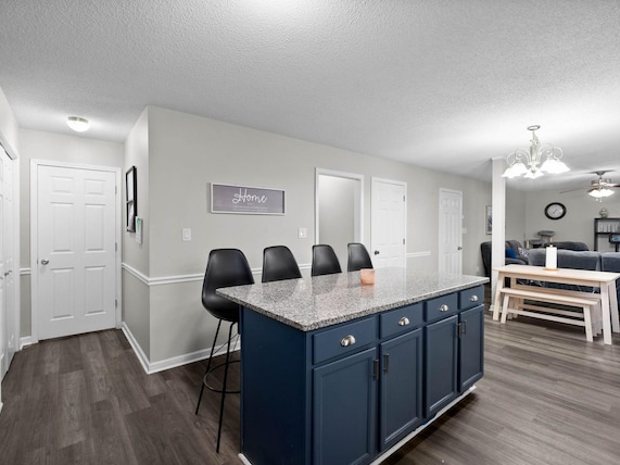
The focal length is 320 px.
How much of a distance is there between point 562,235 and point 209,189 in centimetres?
977

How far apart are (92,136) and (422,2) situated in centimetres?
390

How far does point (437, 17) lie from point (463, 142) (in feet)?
9.17

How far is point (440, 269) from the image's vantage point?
619cm

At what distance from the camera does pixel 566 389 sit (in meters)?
2.52

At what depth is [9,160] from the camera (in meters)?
3.22

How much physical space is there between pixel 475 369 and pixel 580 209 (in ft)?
28.7

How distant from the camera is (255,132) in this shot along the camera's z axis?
3.68 metres

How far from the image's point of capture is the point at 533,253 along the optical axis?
543cm

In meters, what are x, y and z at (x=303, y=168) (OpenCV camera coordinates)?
(-0.08, -0.80, 4.12)

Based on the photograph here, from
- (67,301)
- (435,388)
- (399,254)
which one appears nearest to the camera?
(435,388)

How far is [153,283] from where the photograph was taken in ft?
9.87

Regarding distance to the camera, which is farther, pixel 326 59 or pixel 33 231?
pixel 33 231

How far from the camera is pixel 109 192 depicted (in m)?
4.16

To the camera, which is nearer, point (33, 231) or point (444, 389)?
point (444, 389)

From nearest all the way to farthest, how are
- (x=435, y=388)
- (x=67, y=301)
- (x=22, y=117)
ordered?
1. (x=435, y=388)
2. (x=22, y=117)
3. (x=67, y=301)

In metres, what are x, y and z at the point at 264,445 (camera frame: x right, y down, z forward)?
(-0.23, 1.09, 1.66)

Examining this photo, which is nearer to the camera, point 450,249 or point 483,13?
point 483,13

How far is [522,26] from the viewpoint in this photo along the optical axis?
1.78 metres

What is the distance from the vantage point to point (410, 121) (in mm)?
3369

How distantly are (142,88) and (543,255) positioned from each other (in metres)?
6.12

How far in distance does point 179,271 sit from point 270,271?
0.96 meters

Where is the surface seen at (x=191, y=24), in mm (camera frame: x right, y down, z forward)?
(-652, -1150, 1819)
